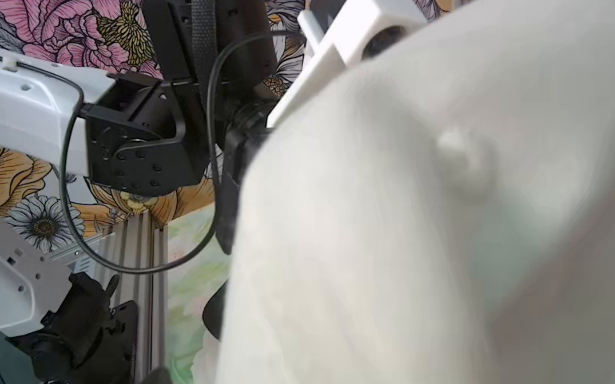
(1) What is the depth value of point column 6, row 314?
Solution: 0.391 metres or so.
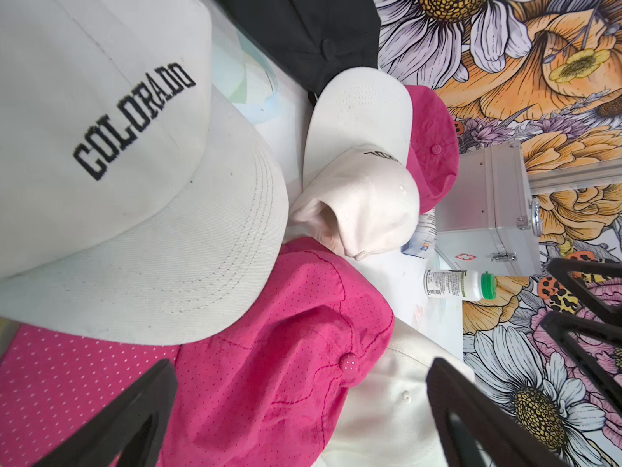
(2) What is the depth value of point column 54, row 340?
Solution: 0.125 metres or so.
